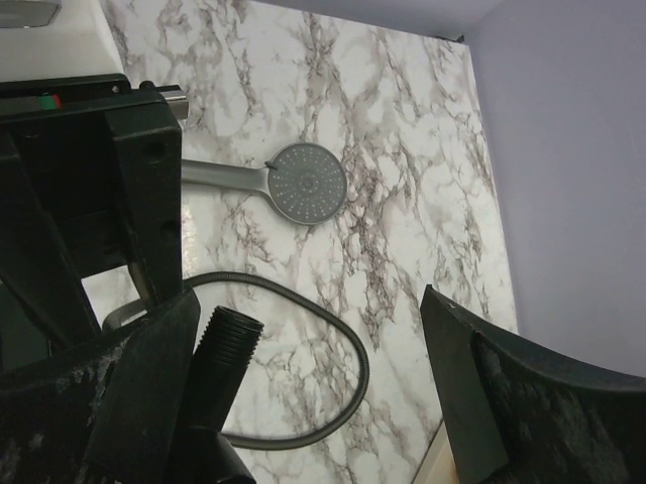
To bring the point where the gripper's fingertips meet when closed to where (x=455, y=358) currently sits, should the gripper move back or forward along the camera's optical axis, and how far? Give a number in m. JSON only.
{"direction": "back", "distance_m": 0.040}

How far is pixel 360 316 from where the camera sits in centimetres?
60.3

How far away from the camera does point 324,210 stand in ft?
1.844

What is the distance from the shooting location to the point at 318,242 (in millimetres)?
587

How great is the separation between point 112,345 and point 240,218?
17.94 inches

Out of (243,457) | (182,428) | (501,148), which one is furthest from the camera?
(501,148)

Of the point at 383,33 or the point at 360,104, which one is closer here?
the point at 360,104

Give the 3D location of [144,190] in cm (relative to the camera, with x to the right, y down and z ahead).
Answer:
(-6.2, -1.9, 13.5)

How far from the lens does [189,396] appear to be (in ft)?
0.445

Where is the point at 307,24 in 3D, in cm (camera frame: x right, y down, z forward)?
(-2.9, -35.1, 62.8)

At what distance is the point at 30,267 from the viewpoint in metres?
0.126

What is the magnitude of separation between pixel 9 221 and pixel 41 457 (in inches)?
3.11

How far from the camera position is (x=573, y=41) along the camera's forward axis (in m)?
0.636

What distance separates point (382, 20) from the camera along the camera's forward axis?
2.384ft

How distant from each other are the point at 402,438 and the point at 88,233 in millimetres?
581

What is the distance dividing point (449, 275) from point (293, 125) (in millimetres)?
368

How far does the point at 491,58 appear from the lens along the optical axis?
0.772 metres

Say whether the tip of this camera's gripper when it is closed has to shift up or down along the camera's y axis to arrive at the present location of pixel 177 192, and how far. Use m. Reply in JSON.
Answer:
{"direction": "up", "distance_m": 0.039}

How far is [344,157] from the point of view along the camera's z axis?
0.628 m

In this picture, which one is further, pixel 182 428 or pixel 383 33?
pixel 383 33

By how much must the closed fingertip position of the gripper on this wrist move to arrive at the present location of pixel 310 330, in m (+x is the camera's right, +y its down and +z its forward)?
(-0.016, 0.103, 0.415)

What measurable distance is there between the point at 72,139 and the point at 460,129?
29.20 inches

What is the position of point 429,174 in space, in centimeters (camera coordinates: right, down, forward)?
(18.5, -12.3, 70.5)

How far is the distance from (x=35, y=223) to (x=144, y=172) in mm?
35

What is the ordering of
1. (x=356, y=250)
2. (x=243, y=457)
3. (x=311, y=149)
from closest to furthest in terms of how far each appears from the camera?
(x=243, y=457) → (x=311, y=149) → (x=356, y=250)

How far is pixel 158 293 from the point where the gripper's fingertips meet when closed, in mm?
59

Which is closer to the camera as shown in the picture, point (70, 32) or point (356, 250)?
point (70, 32)
